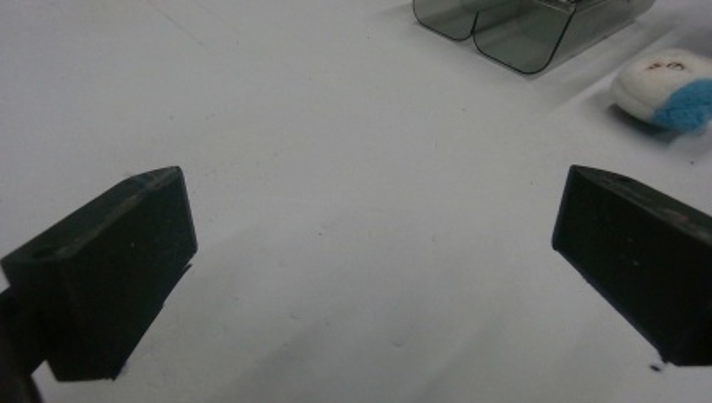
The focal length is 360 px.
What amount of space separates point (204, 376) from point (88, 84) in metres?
0.191

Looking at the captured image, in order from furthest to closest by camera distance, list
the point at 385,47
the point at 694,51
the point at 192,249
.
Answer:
the point at 694,51, the point at 385,47, the point at 192,249

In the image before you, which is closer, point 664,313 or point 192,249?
point 664,313

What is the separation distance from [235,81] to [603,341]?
22.2 centimetres

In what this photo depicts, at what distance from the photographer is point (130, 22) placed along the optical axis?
266mm

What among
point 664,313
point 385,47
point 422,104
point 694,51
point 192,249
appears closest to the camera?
point 664,313

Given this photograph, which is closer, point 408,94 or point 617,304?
point 617,304

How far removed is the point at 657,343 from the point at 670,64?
0.671 feet

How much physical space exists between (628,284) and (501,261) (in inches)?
3.08

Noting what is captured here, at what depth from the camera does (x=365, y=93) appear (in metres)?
0.221

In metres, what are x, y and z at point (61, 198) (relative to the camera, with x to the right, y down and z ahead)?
(-0.124, -0.001, 0.152)

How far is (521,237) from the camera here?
15.4cm

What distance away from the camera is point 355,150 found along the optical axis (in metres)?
0.185

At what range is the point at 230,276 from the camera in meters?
0.134

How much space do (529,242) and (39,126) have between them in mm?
241

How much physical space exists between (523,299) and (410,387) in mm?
55

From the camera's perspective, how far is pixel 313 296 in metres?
0.130

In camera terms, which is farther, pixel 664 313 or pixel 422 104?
pixel 422 104

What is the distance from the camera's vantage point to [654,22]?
0.333 metres

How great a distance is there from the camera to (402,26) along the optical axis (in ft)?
0.951

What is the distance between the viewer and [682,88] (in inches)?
7.38

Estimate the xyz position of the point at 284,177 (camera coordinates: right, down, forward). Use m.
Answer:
(-0.032, -0.011, 0.169)

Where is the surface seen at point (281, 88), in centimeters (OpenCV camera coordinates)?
(-4.4, -6.8, 22.0)
